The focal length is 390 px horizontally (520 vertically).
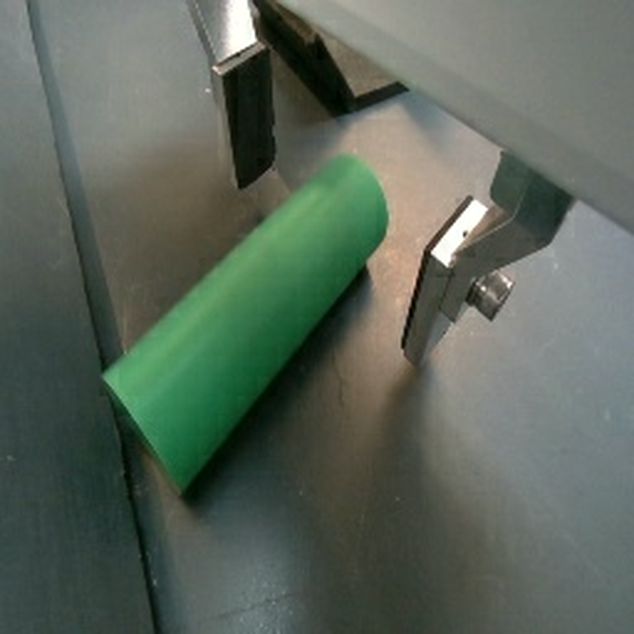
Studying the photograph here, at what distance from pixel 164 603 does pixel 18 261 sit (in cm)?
9.4

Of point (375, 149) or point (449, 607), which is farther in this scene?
point (375, 149)

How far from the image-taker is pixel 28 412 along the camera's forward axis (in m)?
0.10

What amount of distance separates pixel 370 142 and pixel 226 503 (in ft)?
0.50

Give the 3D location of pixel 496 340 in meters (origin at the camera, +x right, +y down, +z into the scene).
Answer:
(0.069, 0.007, 0.143)

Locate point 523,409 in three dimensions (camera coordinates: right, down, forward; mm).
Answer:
(72, 24, 129)

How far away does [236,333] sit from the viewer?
0.11 m

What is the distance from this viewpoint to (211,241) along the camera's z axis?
6.54 inches

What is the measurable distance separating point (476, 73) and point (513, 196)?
0.112 ft

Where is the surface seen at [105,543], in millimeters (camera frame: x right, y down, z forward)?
(-50, 42, 94)

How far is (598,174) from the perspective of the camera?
5.1 cm

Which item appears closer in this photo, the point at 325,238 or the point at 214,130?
the point at 325,238

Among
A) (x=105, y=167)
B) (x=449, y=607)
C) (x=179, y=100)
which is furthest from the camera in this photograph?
(x=179, y=100)

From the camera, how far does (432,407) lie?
12.9cm

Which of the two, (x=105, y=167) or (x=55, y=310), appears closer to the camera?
(x=55, y=310)

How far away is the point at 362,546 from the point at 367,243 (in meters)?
0.07

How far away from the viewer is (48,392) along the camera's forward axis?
10.6cm

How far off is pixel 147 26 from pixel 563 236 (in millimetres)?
277

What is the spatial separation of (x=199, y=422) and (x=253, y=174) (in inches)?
3.56

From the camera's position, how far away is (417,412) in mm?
128

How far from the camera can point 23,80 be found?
19.7 cm

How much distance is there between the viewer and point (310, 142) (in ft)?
0.66

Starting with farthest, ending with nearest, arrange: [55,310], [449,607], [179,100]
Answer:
[179,100], [55,310], [449,607]
